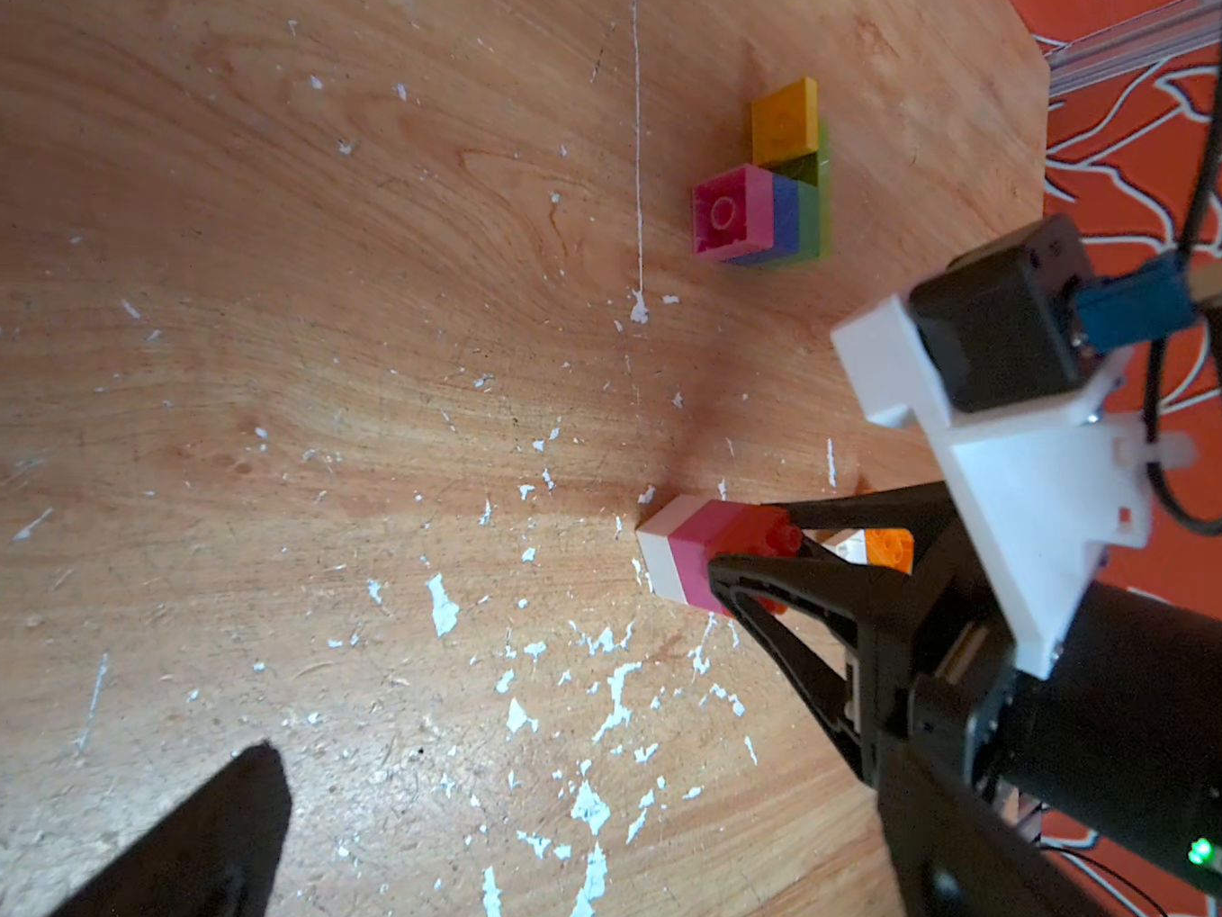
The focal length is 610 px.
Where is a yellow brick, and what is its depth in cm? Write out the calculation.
Pixel: (783, 118)
Opposite edges: (751, 123), (817, 121)
Size in the image = √((817 − 751)² + (123 − 121)²) = 66 px
Physical size ≈ 3.3 cm
Distance = focal length × physical size ÷ size in the image = 610 × 3.3 ÷ 66 = 30.5 cm
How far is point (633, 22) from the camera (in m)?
0.259
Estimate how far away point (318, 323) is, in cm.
18.1
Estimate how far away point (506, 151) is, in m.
0.221
